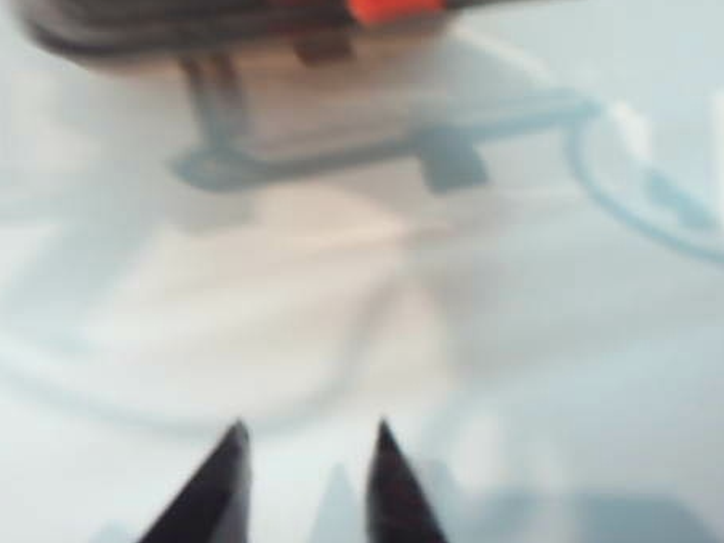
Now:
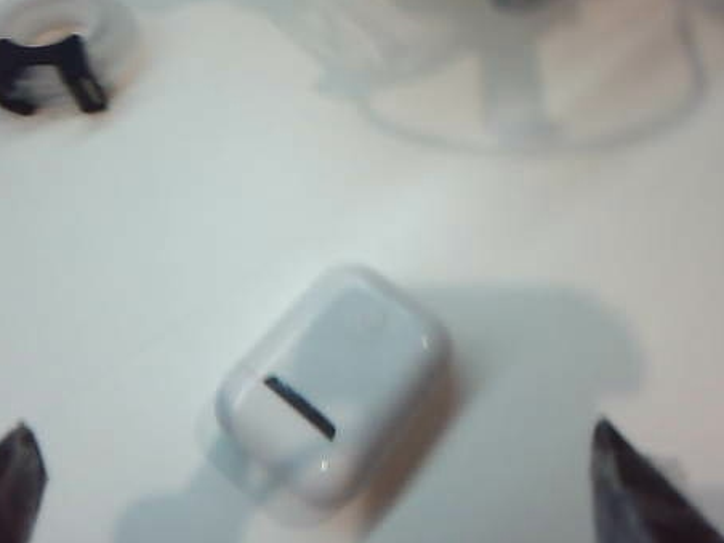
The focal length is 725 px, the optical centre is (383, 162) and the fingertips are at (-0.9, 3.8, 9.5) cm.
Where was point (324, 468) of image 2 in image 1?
out of view
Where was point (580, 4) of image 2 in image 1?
[268, 206]
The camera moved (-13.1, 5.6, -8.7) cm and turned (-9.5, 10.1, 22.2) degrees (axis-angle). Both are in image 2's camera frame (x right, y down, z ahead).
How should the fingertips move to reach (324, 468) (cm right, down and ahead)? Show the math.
In image 1: out of view, so can't triangulate
Estimated depth ≈ 16.2 cm
Right of the camera = (x - centre x) × depth / focal length = (324 - 383) × 16.2 / 725 = -1.3 cm
Down from the camera = (y - centre y) × depth / focal length = (468 - 162) × 16.2 / 725 = 6.8 cm
From the fingertips = (right, down, depth) - fingertips = (-1.3, 6.8, 16.2) - (-0.9, 3.8, 9.5) = (-0.4, 3.0, 6.7) cm
Between the fingers? no
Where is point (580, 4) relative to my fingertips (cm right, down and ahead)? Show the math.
In image 1: (268, 206)
Lens distortion: small
With the camera's turn undone = (268, 206) rotated by (9.5, -10.1, -22.2) degrees = (138, 155)
Parallax in x = 138 - 580 = -442 px
Pixels from centre = 138 - 383 = -245 px
Depth = (focal length × move right - pixels from centre × move ahead) / parallax = (725 × (-13.1) - (-245) × (-8.7)) / (-442) = (-9497.5 - 2131.5) / (-442) = -11629 / (-442) = 26.3 cm
Right of the camera = (x - centre x) × depth / focal length = (580 - 383) × 26.3 / 725 = 7.1 cm
Down from the camera = (y - centre y) × depth / focal length = (4 - 162) × 26.3 / 725 = -5.7 cm
From the fingertips = (right, down, depth) - fingertips = (7.1, -5.7, 26.3) - (-0.9, 3.8, 9.5) = (8.0, -9.5, 16.8) cm
Between the fingers? no
